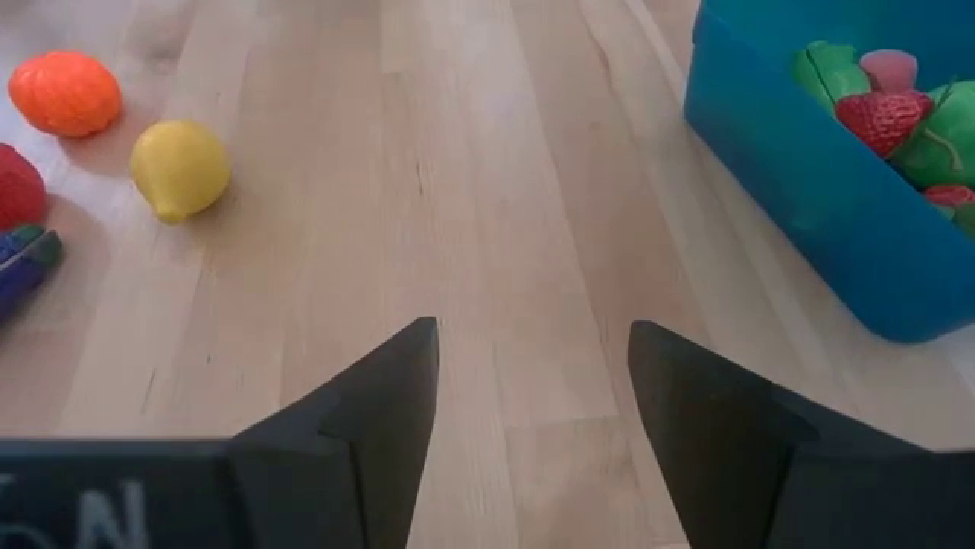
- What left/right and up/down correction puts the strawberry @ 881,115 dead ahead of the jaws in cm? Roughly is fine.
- right: 17 cm, up: 4 cm
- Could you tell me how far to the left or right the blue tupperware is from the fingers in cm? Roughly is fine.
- right: 15 cm
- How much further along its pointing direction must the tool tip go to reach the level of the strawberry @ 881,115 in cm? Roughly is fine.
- ~13 cm
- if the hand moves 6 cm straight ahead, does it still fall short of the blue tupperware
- yes
